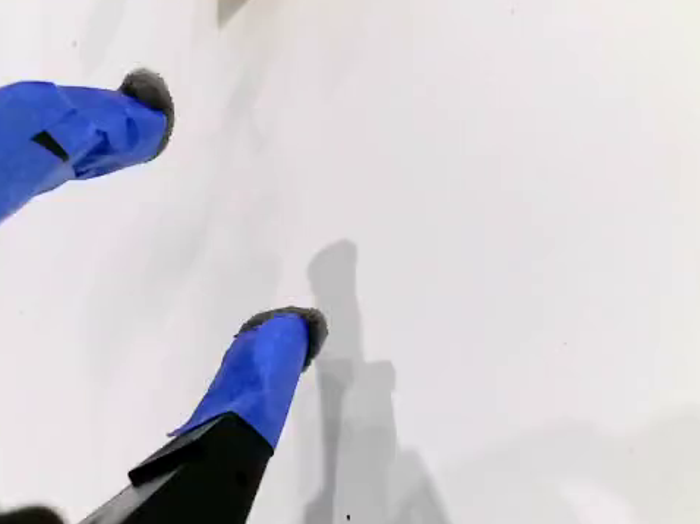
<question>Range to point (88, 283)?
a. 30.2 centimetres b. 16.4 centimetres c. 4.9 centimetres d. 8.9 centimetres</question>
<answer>a</answer>
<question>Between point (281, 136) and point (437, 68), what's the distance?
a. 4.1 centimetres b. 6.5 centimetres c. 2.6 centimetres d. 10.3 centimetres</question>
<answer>b</answer>
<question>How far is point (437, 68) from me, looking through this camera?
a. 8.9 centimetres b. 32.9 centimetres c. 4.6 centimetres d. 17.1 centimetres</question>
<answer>d</answer>
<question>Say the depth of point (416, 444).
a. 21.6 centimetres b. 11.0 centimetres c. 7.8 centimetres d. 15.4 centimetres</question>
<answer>d</answer>
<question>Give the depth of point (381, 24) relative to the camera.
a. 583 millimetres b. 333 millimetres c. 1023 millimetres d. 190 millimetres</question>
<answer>d</answer>
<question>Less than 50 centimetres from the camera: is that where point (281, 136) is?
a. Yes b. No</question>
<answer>a</answer>
